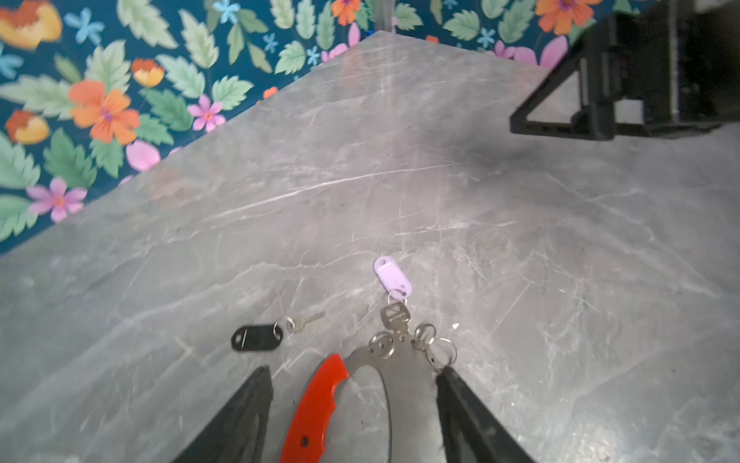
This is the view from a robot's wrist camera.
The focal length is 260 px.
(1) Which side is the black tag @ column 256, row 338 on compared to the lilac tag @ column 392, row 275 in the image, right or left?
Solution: left
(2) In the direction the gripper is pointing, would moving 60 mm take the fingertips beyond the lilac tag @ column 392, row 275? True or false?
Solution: False.
